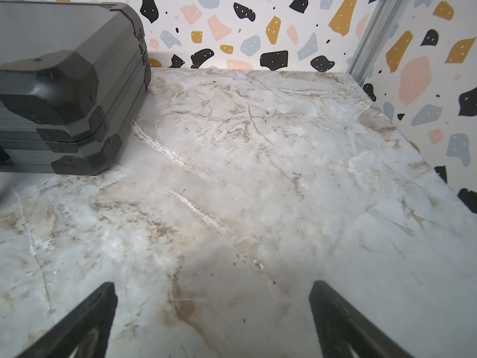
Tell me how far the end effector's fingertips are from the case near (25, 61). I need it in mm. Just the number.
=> 204
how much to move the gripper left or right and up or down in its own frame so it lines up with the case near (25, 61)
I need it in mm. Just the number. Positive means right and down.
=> (-145, -93)
